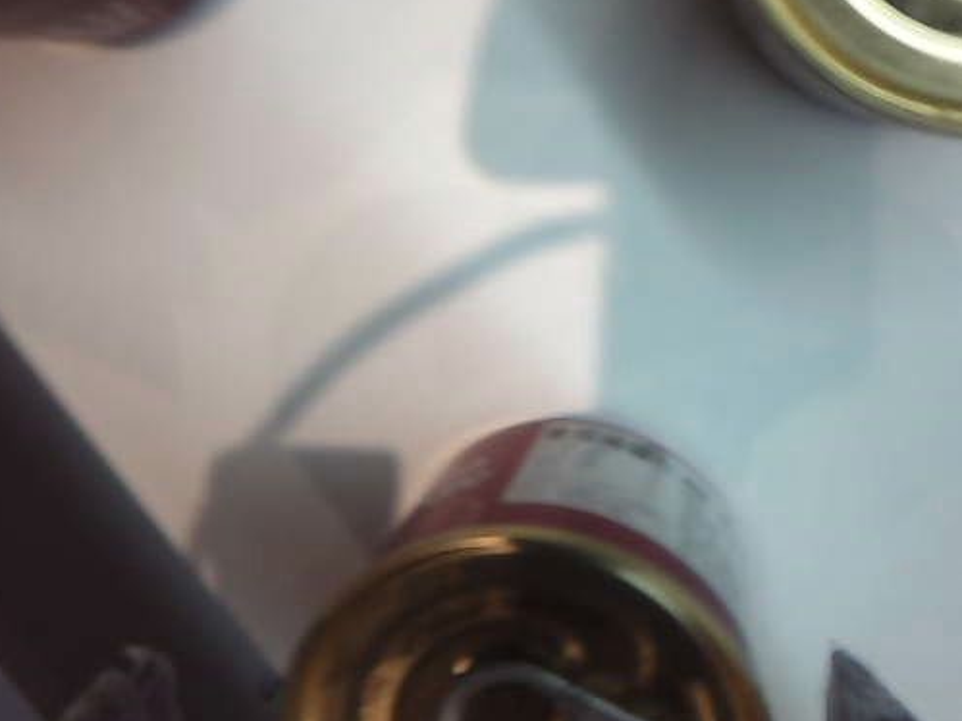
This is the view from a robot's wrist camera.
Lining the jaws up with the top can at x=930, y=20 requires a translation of 3.9 cm to the right and 6.4 cm up.
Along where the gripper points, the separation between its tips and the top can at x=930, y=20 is 1.9 cm.
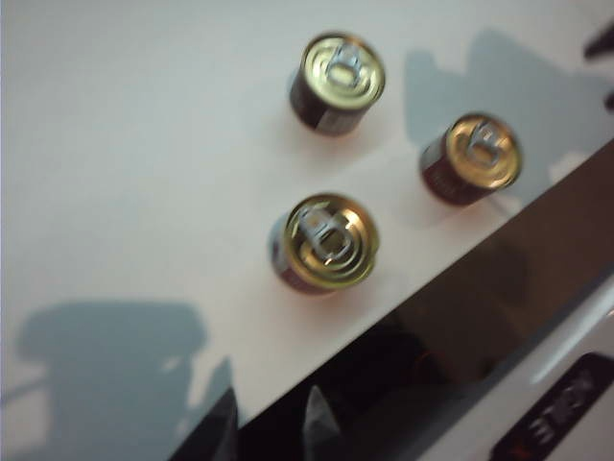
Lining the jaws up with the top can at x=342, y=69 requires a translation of 2.3 cm to the right and 3.7 cm up.
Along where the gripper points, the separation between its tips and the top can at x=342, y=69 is 21.6 cm.
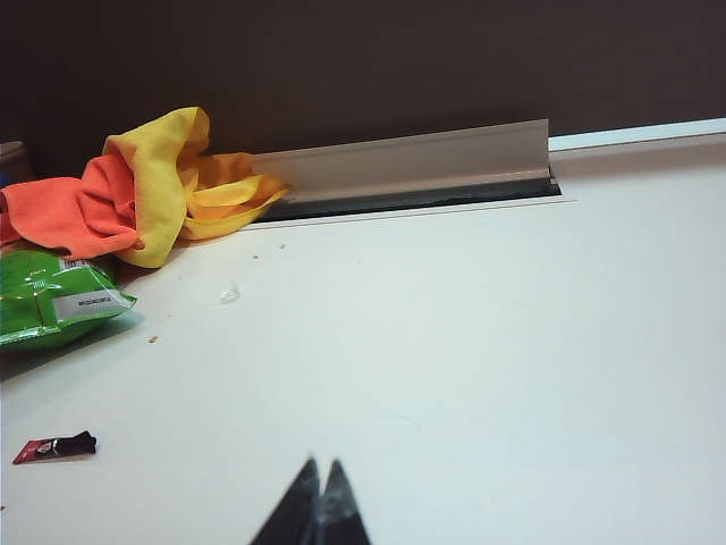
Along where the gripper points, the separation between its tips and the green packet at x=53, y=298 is 28.6 cm.
